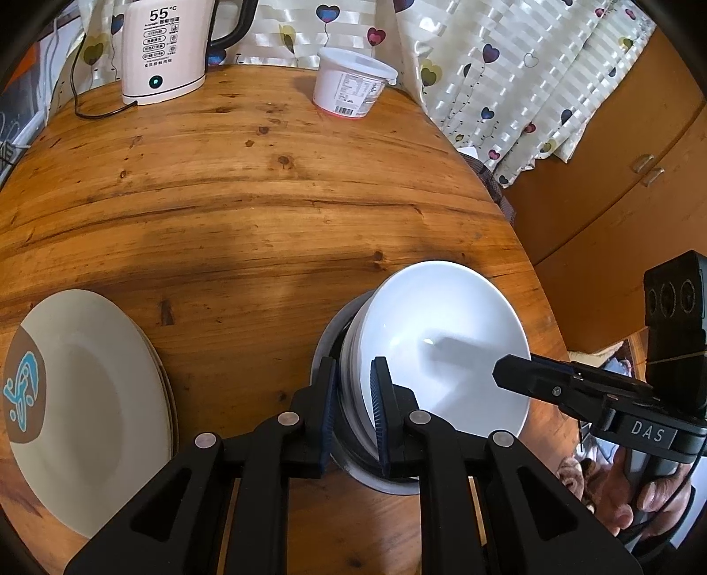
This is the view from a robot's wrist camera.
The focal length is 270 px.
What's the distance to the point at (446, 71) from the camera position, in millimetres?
About 450 mm.
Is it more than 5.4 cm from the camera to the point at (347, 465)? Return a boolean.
True
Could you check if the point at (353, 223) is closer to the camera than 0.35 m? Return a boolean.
True
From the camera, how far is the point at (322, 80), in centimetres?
About 28.5 cm.
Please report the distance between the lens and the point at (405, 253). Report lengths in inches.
About 9.6 in.
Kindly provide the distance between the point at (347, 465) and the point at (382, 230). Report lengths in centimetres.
About 19.9 cm.
